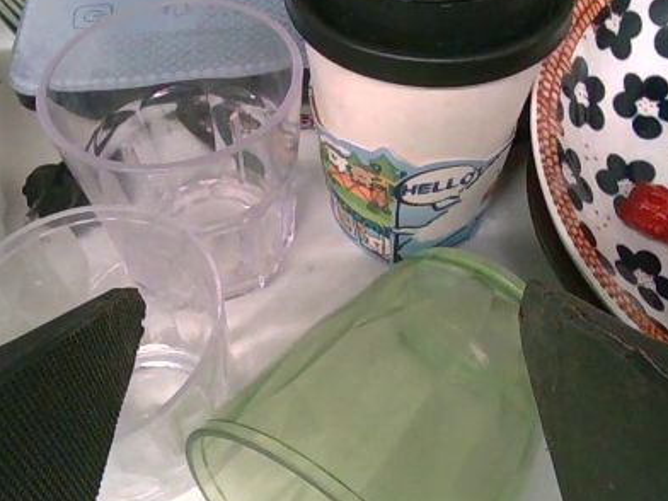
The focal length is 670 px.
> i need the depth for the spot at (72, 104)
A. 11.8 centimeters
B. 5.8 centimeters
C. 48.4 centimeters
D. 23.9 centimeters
D
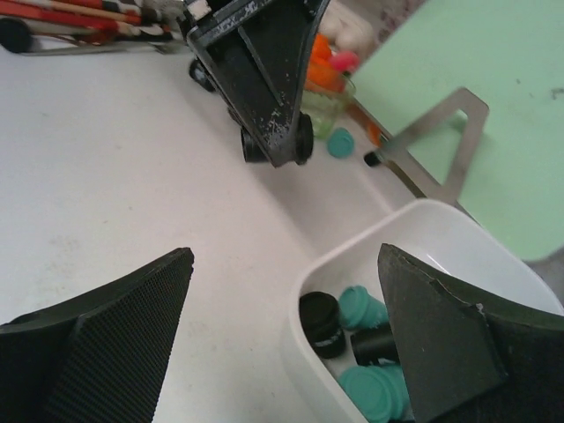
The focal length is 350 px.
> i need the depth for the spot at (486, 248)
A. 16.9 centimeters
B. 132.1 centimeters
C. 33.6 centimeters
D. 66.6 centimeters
C
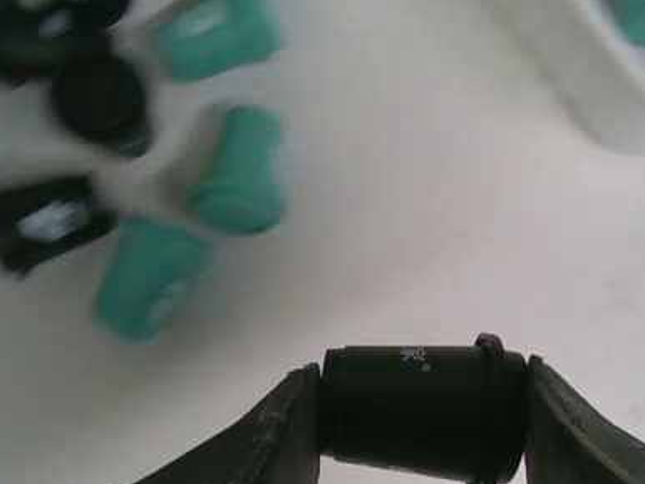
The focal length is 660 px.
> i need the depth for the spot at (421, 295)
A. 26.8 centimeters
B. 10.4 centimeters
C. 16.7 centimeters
A
